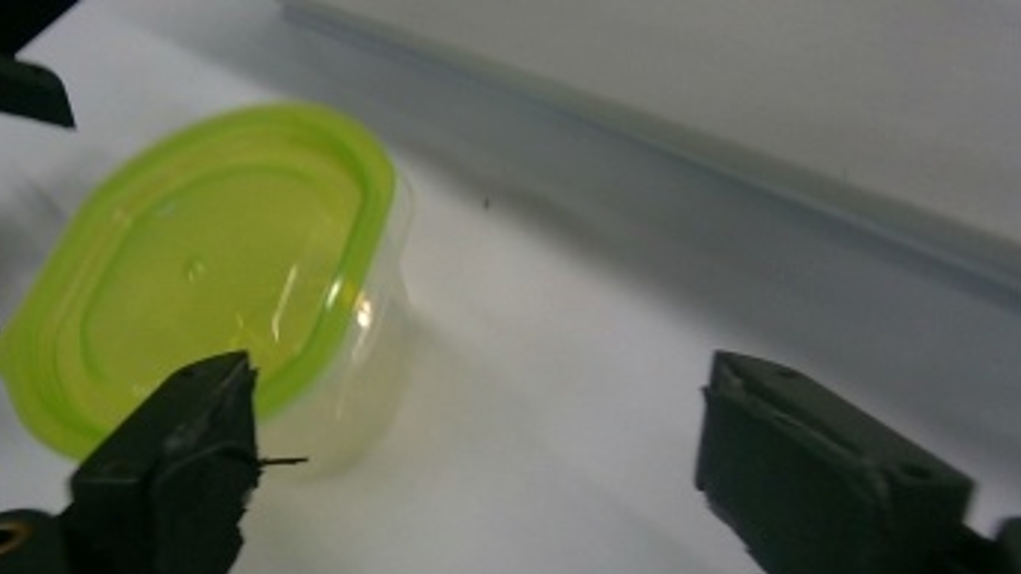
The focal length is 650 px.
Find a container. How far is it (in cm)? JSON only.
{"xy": [226, 267], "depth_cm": 16.0}
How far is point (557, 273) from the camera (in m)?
0.19
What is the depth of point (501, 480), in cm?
17.0
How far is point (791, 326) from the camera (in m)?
0.16
